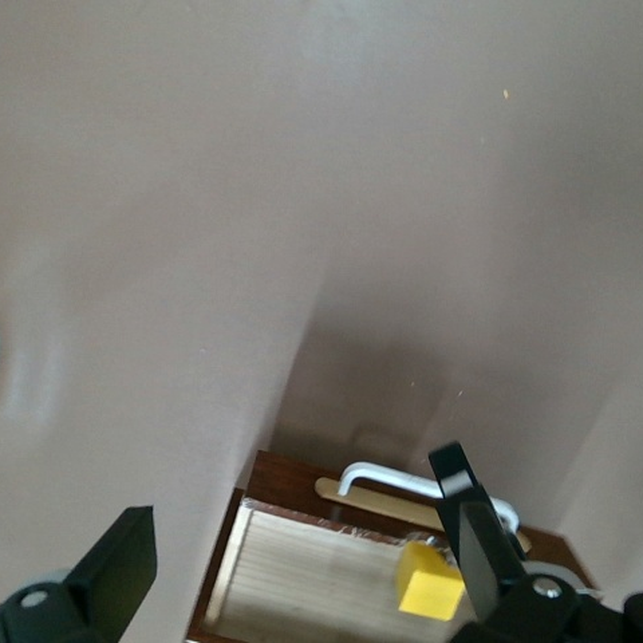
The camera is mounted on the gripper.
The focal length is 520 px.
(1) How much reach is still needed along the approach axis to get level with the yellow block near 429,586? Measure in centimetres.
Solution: 27.5 cm
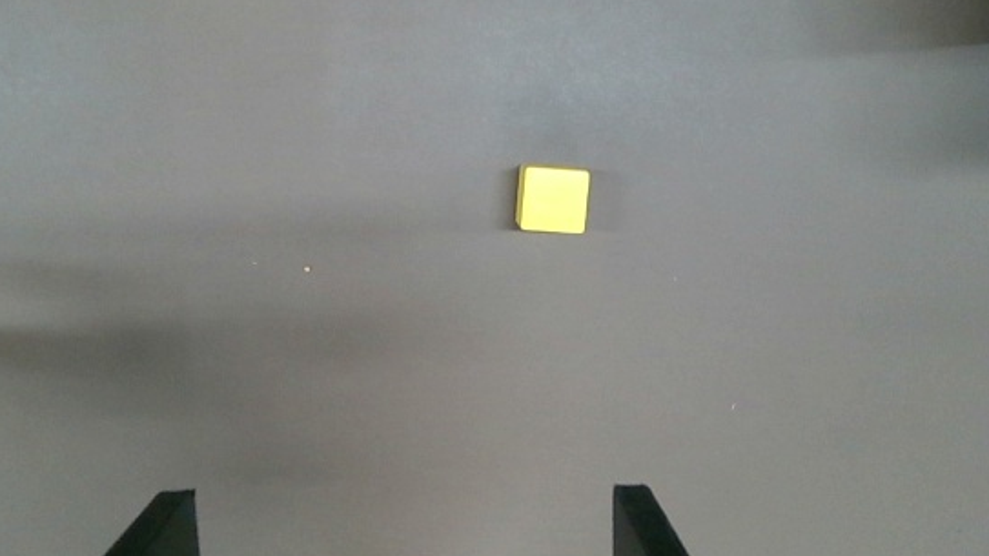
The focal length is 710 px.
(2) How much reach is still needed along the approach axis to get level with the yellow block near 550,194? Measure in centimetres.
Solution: 38.6 cm
